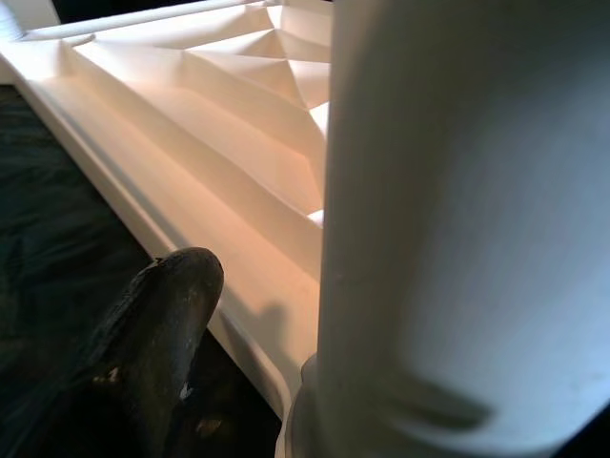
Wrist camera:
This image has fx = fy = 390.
distance from camera to the surface at column 119, row 300? Answer: 0.073 metres
From the camera, how far is the surface at column 577, row 108? Answer: 0.087 metres
I need to know which of the surface at column 460, row 278 and the surface at column 564, row 171 is farther from the camera. Answer: the surface at column 564, row 171
